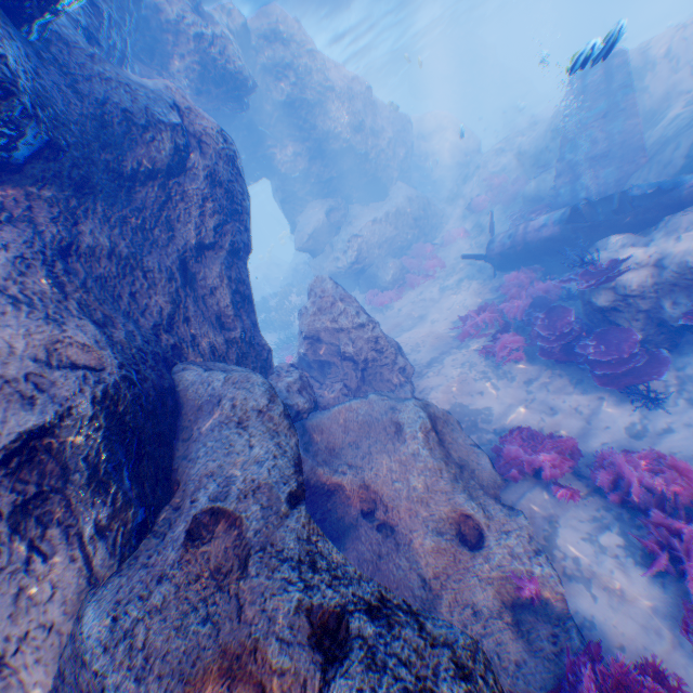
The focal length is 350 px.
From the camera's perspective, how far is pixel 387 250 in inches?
720

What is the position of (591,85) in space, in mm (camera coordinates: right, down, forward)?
(8328, -8879, 11766)

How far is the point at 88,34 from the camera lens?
21.1 feet

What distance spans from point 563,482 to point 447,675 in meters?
5.33

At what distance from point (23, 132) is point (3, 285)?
6.21ft

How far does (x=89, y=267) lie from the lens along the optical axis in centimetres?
497

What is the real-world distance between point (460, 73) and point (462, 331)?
163 ft

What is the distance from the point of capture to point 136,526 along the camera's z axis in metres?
3.45

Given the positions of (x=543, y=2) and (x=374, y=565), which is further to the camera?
(x=543, y=2)

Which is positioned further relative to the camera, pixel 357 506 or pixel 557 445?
pixel 557 445

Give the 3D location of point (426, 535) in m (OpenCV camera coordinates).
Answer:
(1.19, 2.81, 5.16)

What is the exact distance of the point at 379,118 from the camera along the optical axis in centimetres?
2022

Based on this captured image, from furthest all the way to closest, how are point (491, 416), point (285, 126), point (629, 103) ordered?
point (285, 126)
point (629, 103)
point (491, 416)

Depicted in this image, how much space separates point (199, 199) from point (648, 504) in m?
9.24

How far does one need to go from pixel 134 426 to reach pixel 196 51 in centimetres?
1139

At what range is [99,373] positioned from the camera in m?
3.61

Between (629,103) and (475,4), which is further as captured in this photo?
(475,4)

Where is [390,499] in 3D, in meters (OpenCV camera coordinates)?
(0.73, 2.54, 5.74)

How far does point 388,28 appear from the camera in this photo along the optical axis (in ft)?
86.8

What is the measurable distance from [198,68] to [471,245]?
1312 centimetres

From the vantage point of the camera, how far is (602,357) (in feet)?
24.2

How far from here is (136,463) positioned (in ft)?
12.1

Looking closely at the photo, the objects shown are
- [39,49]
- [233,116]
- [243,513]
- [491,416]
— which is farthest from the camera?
[233,116]
